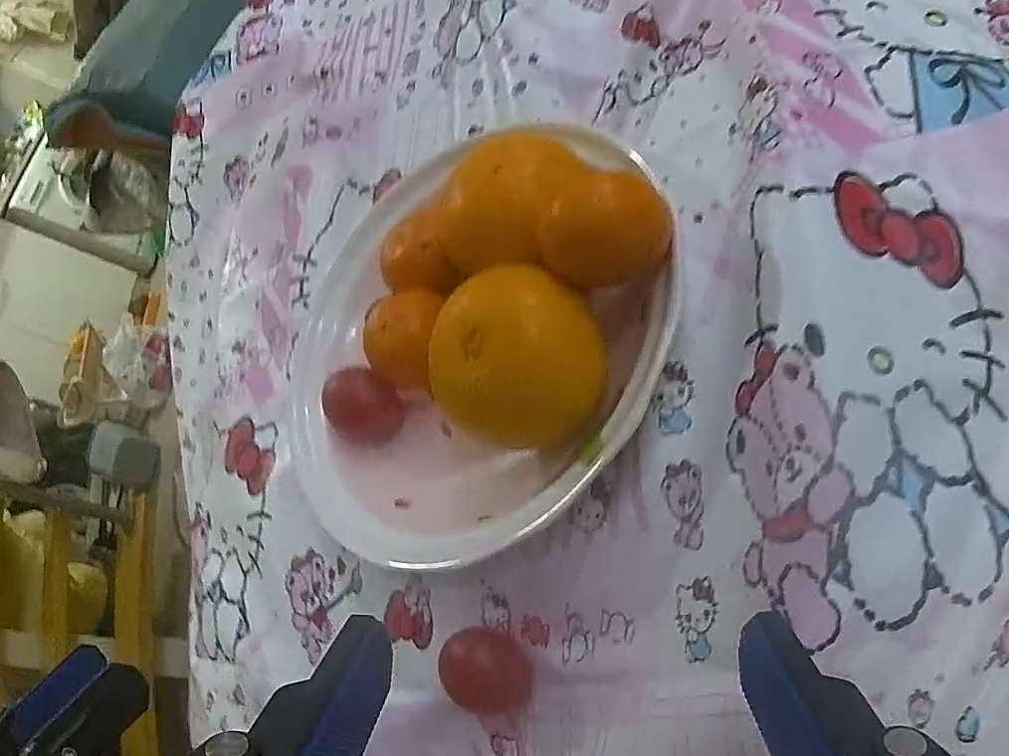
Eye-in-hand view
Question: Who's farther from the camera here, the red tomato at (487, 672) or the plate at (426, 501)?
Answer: the plate

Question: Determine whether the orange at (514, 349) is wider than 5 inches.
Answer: No

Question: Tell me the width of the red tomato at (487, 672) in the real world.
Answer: I'd put it at 1.3 inches.

